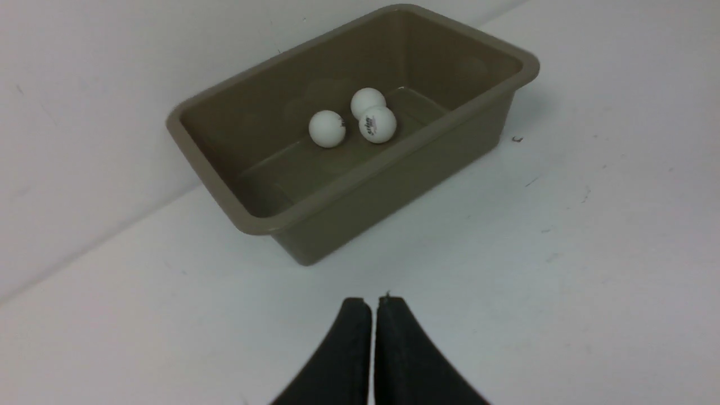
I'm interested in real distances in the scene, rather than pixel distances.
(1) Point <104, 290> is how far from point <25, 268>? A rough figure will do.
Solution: 8 cm
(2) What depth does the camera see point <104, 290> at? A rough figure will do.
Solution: 49 cm
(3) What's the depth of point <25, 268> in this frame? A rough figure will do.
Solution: 49 cm
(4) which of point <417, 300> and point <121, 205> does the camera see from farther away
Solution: point <121, 205>
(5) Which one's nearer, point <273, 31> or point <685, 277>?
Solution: point <685, 277>
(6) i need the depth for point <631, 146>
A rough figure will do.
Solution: 49 cm
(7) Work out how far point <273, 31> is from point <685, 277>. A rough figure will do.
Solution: 43 cm
